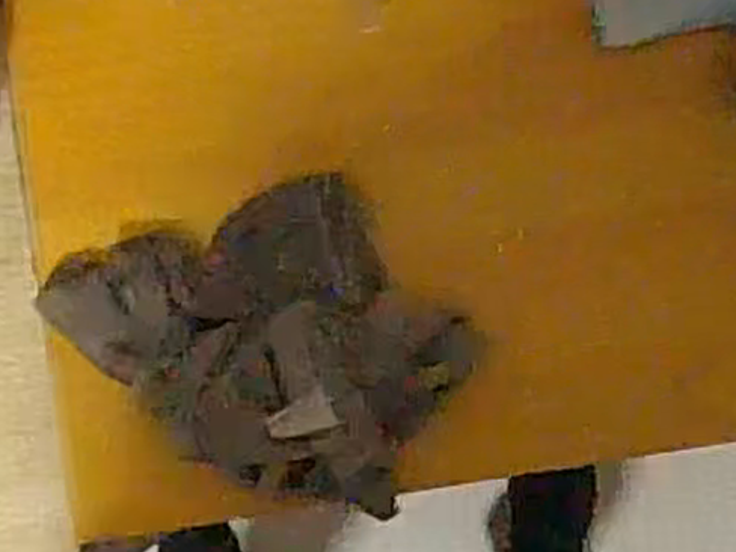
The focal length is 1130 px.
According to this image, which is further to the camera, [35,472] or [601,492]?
[601,492]

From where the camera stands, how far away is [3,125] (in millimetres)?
755

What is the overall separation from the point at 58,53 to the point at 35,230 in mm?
113

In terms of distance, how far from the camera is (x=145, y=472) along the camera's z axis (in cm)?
71.5

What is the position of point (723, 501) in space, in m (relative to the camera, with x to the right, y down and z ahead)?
(0.468, 0.298, 1.467)

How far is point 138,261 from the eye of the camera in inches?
27.44

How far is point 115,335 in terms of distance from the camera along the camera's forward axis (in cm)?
70.5

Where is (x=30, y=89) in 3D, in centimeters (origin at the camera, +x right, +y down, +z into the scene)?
(-20.9, -11.6, 71.6)

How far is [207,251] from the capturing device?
69.6 centimetres

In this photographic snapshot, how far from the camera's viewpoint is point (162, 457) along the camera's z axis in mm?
712

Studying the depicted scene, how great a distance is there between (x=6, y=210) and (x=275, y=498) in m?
0.26

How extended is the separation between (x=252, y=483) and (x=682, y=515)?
3.150ft

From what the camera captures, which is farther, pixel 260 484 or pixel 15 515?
pixel 15 515

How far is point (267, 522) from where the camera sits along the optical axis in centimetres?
146.3

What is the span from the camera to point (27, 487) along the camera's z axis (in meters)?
0.78

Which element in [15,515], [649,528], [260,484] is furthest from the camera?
[649,528]

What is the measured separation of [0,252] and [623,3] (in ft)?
1.44

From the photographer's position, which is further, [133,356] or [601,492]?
[601,492]

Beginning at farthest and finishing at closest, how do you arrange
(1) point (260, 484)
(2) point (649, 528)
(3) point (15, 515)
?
(2) point (649, 528) → (3) point (15, 515) → (1) point (260, 484)

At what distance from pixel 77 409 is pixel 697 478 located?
1.00 meters

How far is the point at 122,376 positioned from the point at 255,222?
126 millimetres

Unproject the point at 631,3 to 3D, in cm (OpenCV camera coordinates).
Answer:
(16.8, -17.4, 71.2)

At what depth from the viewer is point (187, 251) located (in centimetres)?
69.6
